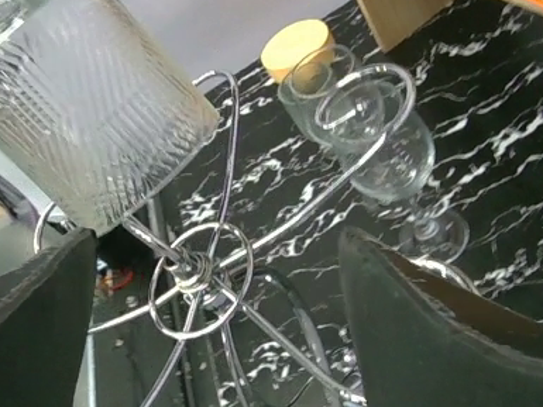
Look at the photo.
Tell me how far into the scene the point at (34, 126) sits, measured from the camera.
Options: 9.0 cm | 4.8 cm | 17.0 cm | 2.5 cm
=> 17.0 cm
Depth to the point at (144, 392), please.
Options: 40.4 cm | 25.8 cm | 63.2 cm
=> 63.2 cm
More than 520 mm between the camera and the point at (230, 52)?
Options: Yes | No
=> Yes
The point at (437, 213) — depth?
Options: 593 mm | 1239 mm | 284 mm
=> 593 mm
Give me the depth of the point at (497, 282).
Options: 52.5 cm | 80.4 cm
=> 52.5 cm
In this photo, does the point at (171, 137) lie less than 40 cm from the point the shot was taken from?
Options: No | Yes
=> Yes
